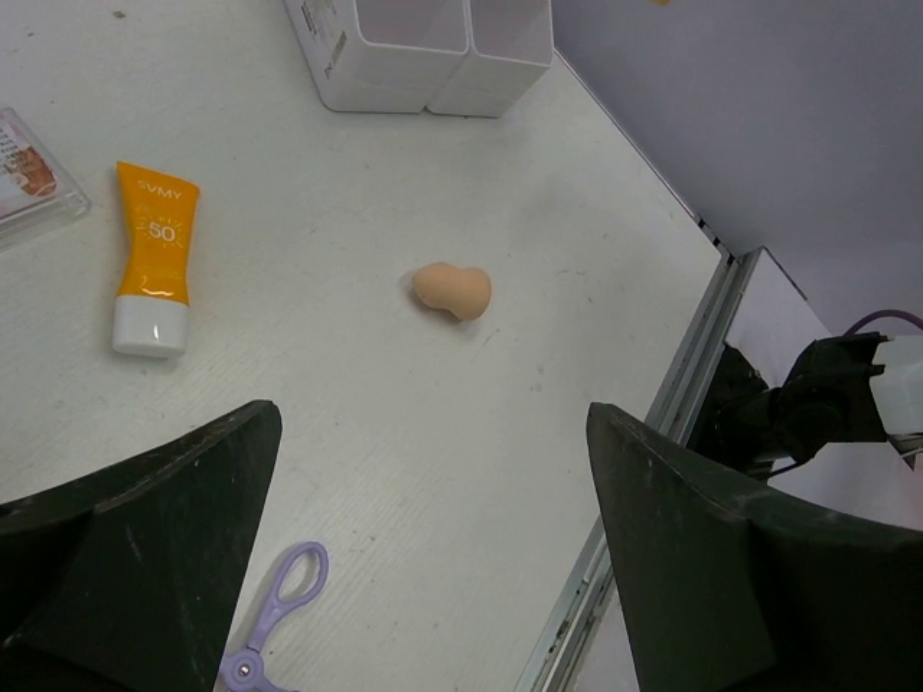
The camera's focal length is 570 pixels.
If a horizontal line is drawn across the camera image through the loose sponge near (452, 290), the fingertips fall below it.
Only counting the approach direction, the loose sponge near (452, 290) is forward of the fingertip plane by 0.20 metres.
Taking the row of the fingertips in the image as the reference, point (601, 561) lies below it.
